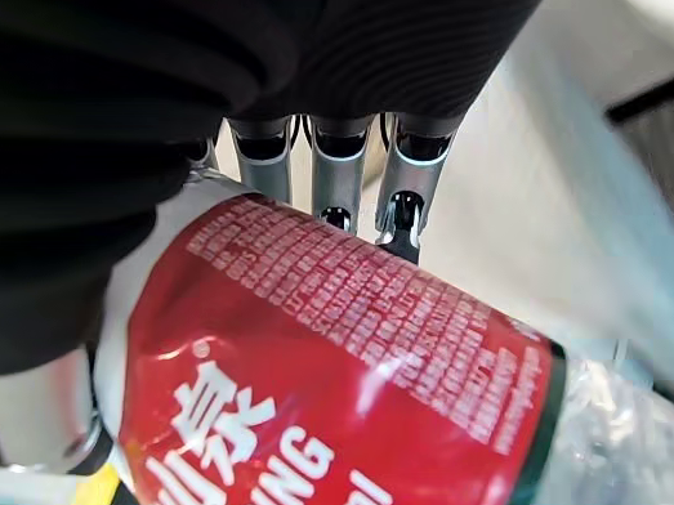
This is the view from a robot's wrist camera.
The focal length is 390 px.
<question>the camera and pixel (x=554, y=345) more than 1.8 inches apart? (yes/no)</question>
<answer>yes</answer>
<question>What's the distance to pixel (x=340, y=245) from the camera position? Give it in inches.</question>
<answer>Its depth is about 3 inches.</answer>
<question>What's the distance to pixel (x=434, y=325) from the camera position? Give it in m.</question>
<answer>Looks like 0.07 metres.</answer>
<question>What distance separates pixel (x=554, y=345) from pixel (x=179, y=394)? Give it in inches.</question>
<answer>3 inches</answer>
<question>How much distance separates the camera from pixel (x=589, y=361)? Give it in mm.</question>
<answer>Depth: 78 millimetres.</answer>
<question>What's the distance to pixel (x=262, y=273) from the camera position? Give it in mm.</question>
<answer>Its depth is about 74 millimetres.</answer>
